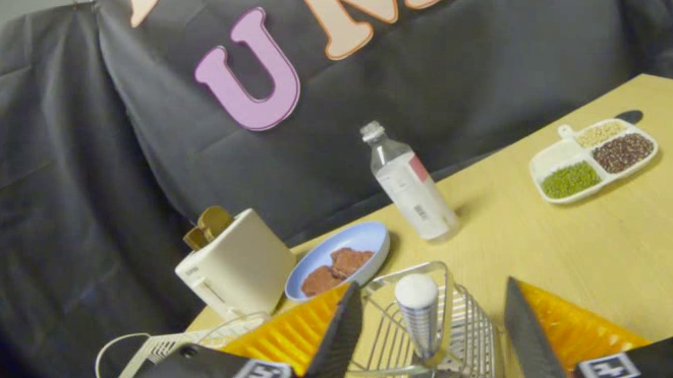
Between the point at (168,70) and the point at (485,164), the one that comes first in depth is the point at (485,164).
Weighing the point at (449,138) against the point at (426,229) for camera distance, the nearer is the point at (426,229).
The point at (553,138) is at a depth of forty-seven centimetres.
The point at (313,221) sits ninety-eight centimetres from the camera.
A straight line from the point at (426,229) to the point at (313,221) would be fifty-nine centimetres long.
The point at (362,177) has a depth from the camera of eighty-six centimetres.
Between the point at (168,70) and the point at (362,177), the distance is seventy-four centimetres.
